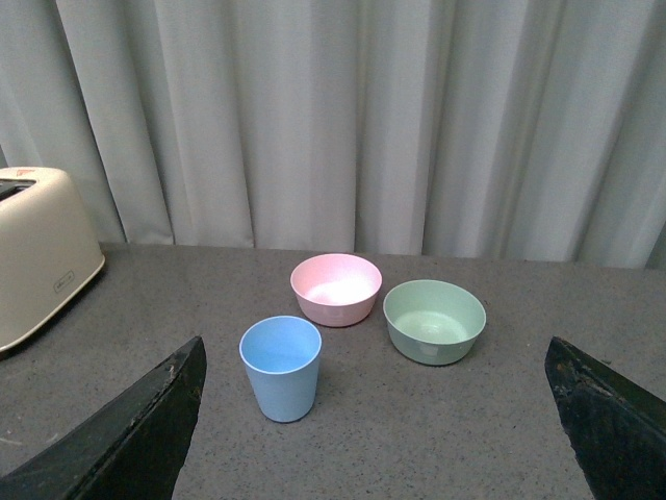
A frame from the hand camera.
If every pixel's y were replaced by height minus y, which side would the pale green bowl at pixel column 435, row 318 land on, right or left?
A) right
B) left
A
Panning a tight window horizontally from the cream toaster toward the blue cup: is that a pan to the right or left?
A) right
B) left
A
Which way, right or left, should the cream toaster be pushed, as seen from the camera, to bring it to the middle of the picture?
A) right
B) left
A
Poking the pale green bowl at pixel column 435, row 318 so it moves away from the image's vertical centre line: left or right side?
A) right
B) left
B
